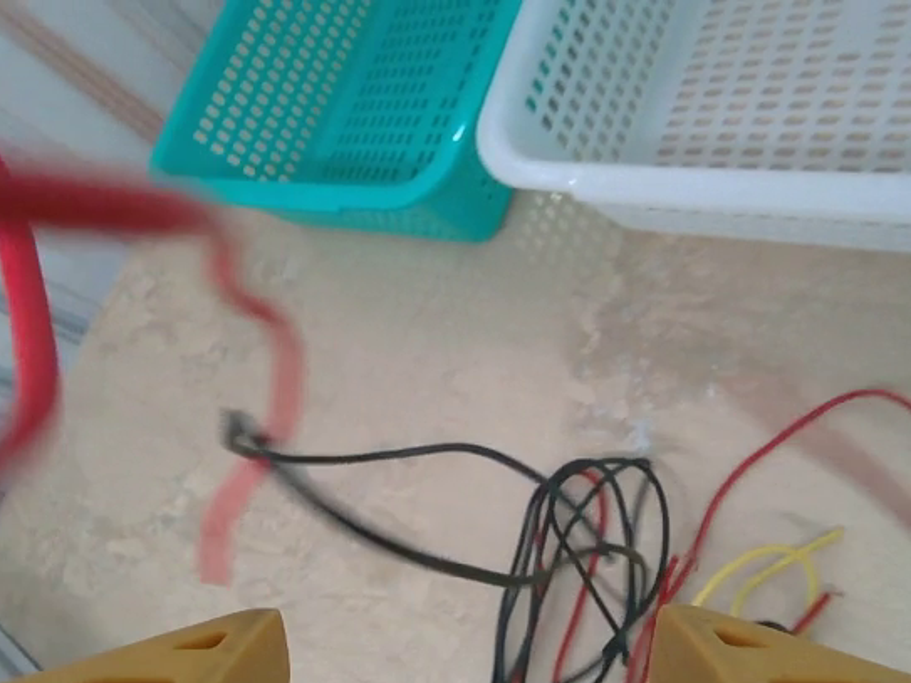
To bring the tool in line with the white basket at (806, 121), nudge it right.
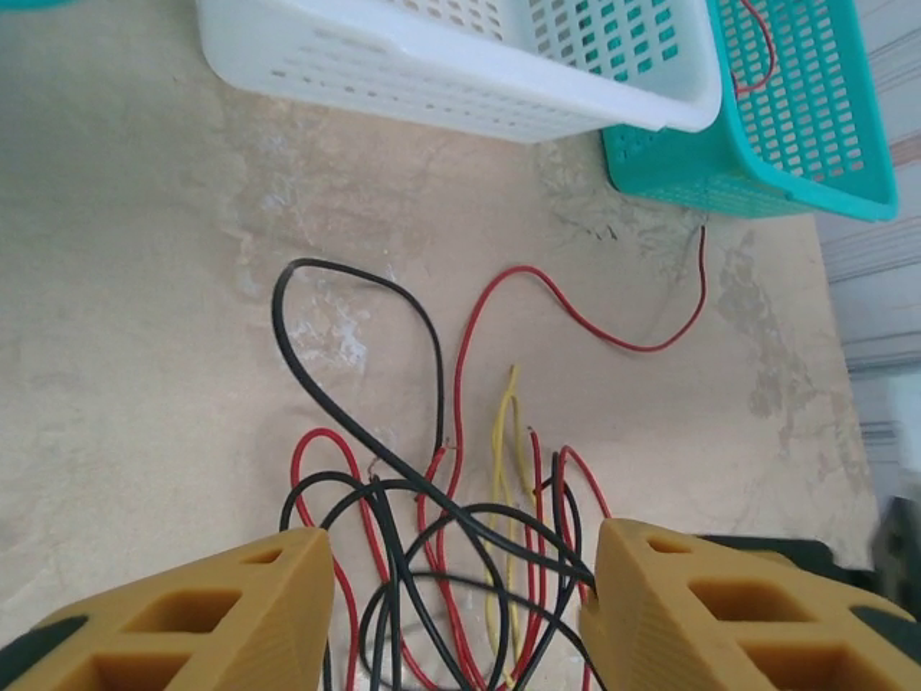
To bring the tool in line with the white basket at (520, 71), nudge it right.
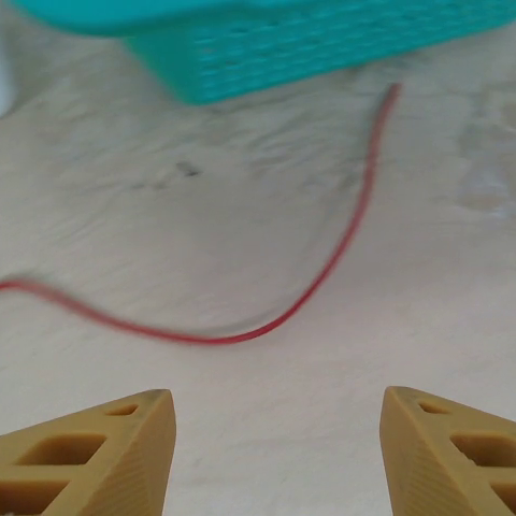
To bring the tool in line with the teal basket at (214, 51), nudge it left.
